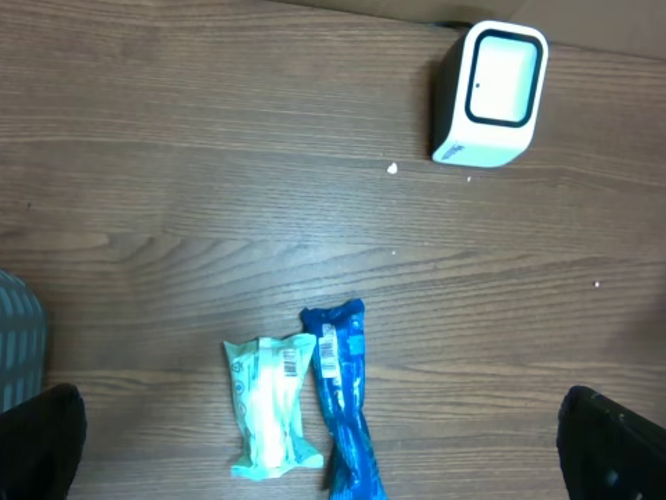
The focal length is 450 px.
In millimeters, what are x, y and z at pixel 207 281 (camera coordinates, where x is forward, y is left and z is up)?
(427, 120, -30)

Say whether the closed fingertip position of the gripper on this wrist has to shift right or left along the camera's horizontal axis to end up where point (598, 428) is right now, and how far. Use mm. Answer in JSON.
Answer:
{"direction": "right", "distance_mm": 49}

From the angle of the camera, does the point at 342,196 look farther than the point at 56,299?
Yes

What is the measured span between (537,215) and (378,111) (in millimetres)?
218

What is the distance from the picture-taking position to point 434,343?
47.6 cm

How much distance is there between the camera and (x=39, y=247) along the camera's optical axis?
39.5 centimetres

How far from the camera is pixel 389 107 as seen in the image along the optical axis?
492 millimetres

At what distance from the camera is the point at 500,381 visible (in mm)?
489

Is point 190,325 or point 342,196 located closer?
point 190,325

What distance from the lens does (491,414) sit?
483 mm

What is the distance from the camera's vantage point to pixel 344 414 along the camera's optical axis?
414mm

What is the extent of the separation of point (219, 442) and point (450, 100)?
0.40 metres

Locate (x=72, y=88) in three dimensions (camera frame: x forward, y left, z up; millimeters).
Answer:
(416, 247, 154)

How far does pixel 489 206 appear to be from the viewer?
509 mm

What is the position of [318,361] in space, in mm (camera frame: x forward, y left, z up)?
(419, 14, -104)

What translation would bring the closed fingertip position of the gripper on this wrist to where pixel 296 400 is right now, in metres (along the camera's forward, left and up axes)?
(0.314, 0.029, -0.103)

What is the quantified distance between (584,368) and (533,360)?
0.07m

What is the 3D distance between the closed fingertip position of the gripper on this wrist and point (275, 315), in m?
0.35

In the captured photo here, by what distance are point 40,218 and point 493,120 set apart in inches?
17.12

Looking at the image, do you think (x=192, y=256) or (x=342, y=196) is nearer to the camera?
(x=192, y=256)

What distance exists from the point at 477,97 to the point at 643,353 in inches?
14.30

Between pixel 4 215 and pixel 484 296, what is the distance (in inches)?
18.84

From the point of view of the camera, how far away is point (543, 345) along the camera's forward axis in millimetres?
506

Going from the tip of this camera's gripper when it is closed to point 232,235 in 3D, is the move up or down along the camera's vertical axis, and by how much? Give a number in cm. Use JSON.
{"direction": "up", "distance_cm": 4.8}

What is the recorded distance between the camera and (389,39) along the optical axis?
50.1 cm
